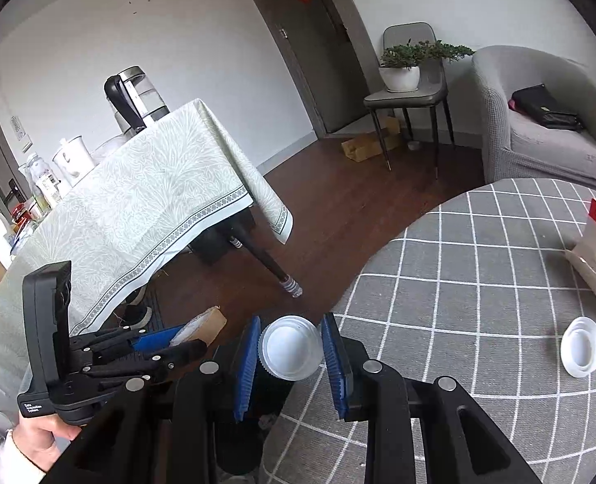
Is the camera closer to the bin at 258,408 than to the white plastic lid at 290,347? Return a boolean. false
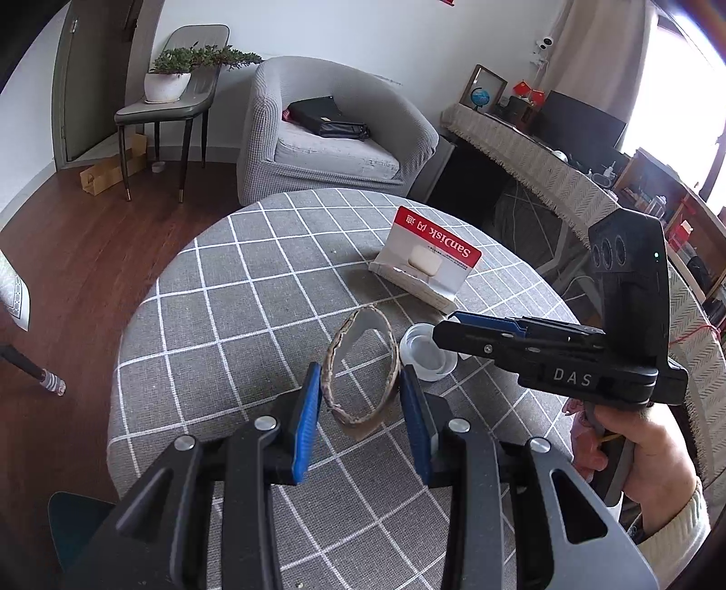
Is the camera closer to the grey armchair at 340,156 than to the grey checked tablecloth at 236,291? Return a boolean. false
